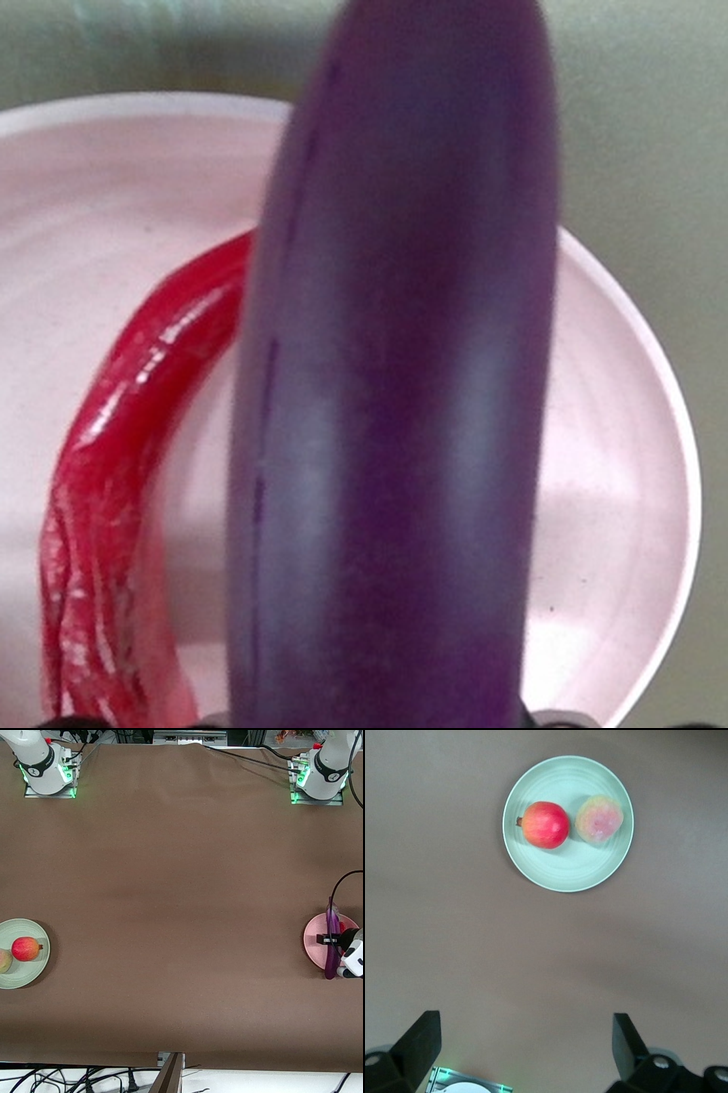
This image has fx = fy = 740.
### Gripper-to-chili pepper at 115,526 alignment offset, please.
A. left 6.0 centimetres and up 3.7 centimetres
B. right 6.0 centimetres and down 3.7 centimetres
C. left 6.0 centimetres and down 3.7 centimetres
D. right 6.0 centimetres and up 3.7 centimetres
A

